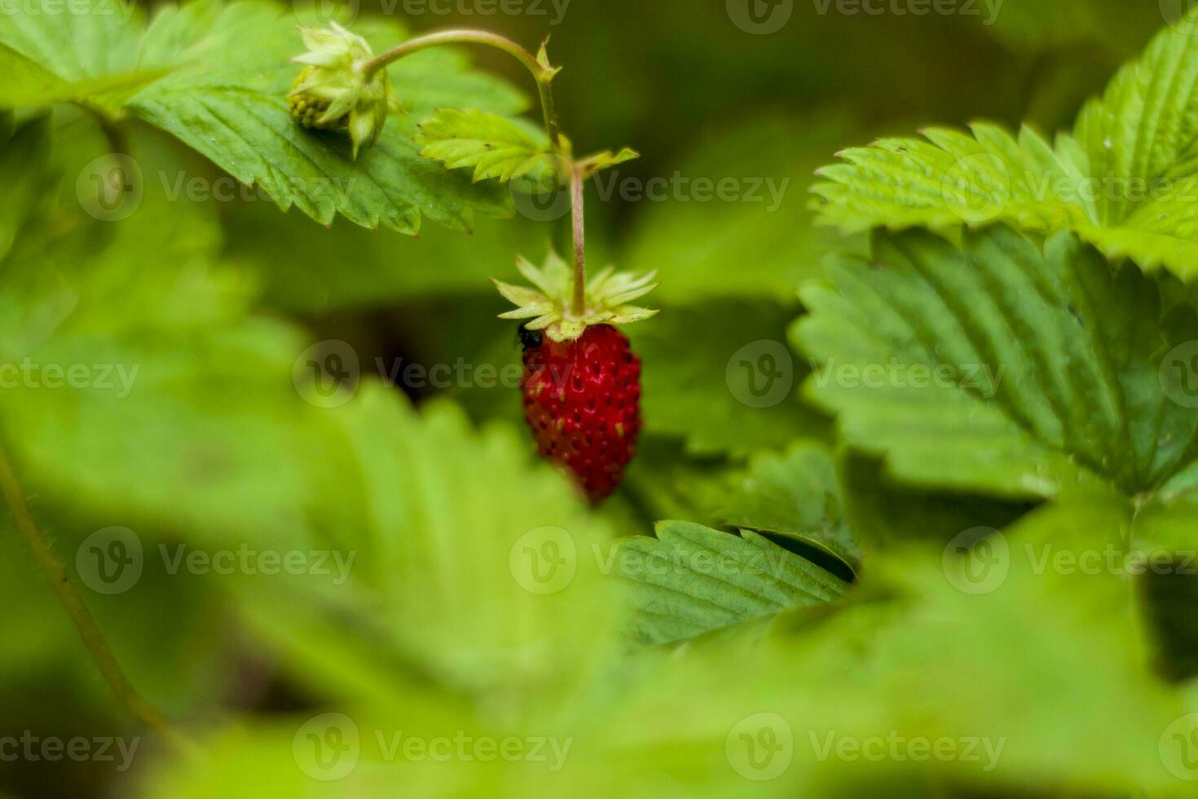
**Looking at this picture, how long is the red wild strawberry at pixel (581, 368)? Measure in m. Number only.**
0.019

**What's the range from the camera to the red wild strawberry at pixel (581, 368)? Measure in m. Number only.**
0.120

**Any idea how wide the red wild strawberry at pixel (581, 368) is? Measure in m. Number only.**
0.009

